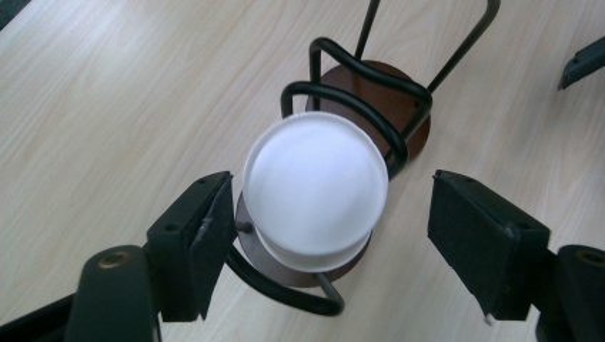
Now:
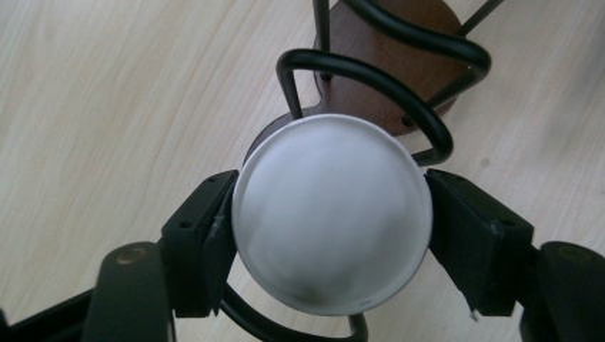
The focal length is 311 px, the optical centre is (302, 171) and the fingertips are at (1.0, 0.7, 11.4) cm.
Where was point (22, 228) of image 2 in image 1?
[20, 246]
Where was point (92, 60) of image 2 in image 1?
[119, 104]
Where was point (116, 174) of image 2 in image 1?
[123, 199]
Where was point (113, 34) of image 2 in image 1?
[141, 85]
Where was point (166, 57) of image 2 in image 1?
[183, 105]
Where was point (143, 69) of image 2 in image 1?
[162, 113]
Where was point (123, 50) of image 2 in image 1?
[148, 98]
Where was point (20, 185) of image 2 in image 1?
[30, 205]
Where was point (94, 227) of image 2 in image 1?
[93, 247]
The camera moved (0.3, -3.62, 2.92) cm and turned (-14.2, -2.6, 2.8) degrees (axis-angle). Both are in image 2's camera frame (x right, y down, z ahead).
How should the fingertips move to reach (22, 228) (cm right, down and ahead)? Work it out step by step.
Same point in image 1: (20, 246)
Lens distortion: small
With the camera's turn undone = (20, 246) rotated by (14.2, 2.6, -2.8) degrees = (55, 179)
Parallax in y = 179 - 228 = -49 px
Pixels from centre = 179 - 171 = 8 px
Depth = (focal length · move down - pixels from centre · move ahead) / parallax = (311 · (-3.62) - 8 · 2.92) / (-49) = (-1125.82 - 23.36) / (-49) = -1149.18 / (-49) = 23.5 cm
Right of the camera ≈ -21.5 cm
Down from the camera ≈ 4.4 cm
Offset = (right, down, depth) - fingertips = (-21.5, 4.4, 23.5) - (1.0, 0.7, 11.4) = (-22.5, 3.7, 12.1) cm
Would the fingertips close on that exact spot? no
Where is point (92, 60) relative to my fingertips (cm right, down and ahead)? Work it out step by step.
Same point in image 1: (119, 104)
Lens distortion: small
With the camera's turn undone = (119, 104) rotated by (14.2, 2.6, -2.8) degrees = (118, 30)
Parallax in y = 30 - 60 = -30 px
Pixels from centre = 30 - 171 = -141 px
Depth = (focal length · move down - pixels from centre · move ahead) / parallax = (311 · (-3.62) - (-141) · 2.92) / (-30) = (-1125.82 - (-411.72)) / (-30) = -714.1 / (-30) = 23.8 cm
Right of the camera ≈ -16.3 cm
Down from the camera ≈ -8.6 cm
Offset = (right, down, depth) - fingertips = (-16.3, -8.6, 23.8) - (1.0, 0.7, 11.4) = (-17.3, -9.3, 12.4) cm
Would the fingertips close on that exact spot? no
